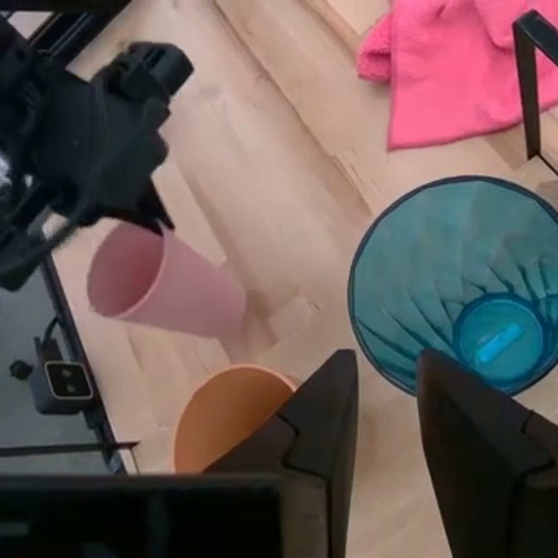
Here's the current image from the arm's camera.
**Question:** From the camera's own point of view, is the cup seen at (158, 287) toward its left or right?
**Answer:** left

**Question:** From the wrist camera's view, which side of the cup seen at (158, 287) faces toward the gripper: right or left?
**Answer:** right

